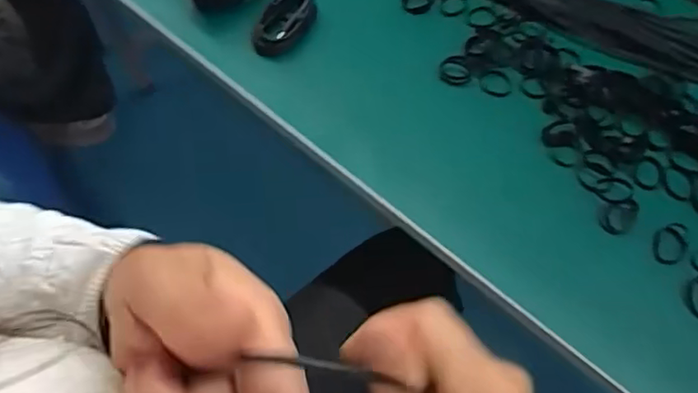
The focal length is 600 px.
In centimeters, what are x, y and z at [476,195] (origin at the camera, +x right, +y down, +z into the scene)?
(10.4, -0.1, 48.4)

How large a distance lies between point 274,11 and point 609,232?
33.8 cm

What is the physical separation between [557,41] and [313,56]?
0.715ft

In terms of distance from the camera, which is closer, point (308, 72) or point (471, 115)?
point (471, 115)

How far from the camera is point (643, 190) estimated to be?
445 mm

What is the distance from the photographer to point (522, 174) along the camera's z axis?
476 mm

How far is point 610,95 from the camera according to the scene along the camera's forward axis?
1.595 feet

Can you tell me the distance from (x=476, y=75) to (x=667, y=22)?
0.178 metres

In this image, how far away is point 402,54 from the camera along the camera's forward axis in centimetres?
53.4

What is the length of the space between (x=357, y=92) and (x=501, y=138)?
0.435ft

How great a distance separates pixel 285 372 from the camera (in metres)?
0.197

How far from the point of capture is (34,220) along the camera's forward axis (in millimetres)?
329

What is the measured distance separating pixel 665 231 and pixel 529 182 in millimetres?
104

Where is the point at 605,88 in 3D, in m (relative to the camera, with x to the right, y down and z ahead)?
(0.213, -0.089, 0.489)

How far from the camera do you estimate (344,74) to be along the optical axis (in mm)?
542

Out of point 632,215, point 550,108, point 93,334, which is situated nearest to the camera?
point 93,334

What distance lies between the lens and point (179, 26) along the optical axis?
0.560m

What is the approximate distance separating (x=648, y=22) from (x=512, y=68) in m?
0.132

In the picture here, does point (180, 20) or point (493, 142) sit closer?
point (493, 142)

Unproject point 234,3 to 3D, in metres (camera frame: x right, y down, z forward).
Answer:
(-0.105, -0.178, 0.565)

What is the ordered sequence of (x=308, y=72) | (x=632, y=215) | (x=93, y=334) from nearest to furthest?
(x=93, y=334) → (x=632, y=215) → (x=308, y=72)

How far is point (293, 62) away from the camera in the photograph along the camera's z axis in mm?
557
